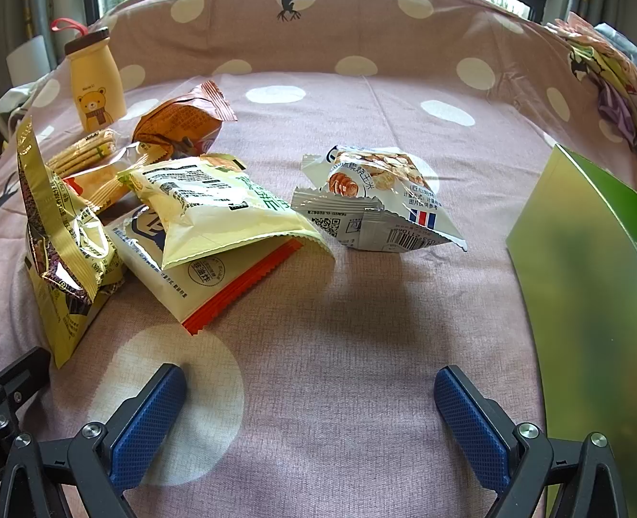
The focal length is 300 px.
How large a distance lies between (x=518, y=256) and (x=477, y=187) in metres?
0.080

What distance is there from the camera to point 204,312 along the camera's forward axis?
11.2 cm

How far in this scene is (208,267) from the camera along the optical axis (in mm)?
120

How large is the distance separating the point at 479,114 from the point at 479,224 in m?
0.251

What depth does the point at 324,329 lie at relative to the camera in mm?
118

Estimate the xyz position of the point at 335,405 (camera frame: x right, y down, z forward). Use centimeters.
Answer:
(0.6, 5.2, 9.7)

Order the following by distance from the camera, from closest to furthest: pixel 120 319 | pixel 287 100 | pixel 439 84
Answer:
pixel 120 319 < pixel 287 100 < pixel 439 84

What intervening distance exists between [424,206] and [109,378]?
15.5 centimetres

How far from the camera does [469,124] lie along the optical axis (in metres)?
0.285

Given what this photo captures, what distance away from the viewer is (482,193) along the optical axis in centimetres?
19.5

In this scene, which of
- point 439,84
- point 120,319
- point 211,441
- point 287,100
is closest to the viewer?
point 211,441

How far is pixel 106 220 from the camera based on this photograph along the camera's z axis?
144 mm

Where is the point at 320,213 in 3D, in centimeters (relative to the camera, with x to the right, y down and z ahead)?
(0.1, -1.9, 12.1)

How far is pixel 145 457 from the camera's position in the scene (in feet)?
0.208

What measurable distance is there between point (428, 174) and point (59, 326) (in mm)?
246

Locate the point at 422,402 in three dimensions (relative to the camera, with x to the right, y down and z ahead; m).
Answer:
(0.040, 0.054, 0.098)

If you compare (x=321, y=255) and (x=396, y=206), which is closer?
(x=396, y=206)

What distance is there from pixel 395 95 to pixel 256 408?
0.370 meters

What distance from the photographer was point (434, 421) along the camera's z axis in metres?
0.093

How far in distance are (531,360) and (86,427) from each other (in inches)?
7.02

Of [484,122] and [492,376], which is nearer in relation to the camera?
[492,376]

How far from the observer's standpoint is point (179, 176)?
0.125 m

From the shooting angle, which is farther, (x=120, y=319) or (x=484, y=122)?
(x=484, y=122)
